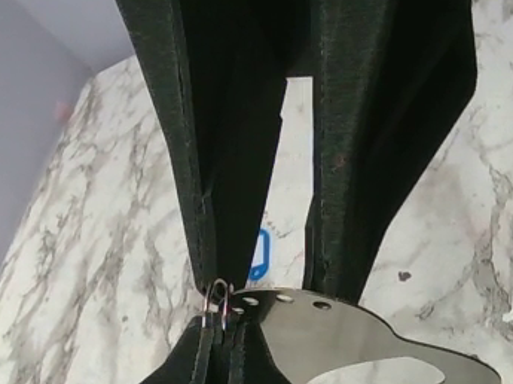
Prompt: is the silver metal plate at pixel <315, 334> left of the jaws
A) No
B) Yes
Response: A

